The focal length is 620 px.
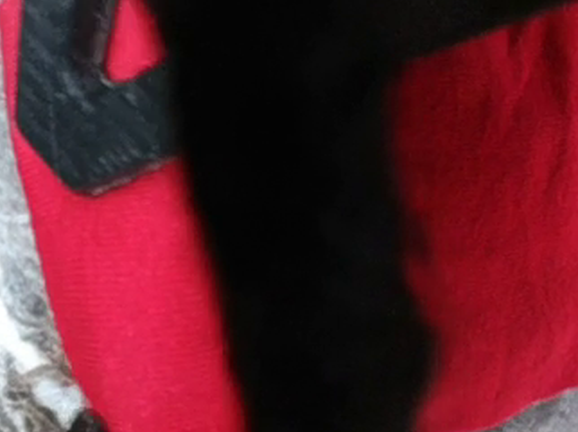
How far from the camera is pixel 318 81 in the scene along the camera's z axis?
0.301 feet

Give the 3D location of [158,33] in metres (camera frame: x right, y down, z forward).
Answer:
(-0.015, -0.022, 0.071)

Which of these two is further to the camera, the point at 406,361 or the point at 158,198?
the point at 406,361

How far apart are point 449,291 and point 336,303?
2.0cm

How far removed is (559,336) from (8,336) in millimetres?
97

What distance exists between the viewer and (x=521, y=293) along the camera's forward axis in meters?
0.102

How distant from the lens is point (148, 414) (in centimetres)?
6.9

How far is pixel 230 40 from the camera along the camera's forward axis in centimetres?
8.6

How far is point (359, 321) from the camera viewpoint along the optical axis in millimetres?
99

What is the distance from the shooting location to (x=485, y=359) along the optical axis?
0.342ft

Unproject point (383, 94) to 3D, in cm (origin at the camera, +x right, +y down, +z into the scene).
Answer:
(1.5, -1.9, 9.5)

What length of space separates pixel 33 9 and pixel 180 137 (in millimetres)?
23

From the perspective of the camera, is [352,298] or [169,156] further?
[352,298]

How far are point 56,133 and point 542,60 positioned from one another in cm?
7.7

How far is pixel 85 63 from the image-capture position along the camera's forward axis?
2.59 inches

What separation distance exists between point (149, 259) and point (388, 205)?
4.2 centimetres

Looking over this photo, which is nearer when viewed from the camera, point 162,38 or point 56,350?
point 162,38

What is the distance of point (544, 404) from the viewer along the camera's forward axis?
0.390 ft

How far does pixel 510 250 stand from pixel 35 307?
7.9 cm

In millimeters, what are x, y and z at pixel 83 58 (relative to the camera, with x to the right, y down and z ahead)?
(-23, -18, 65)

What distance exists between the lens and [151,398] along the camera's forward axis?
0.229 feet
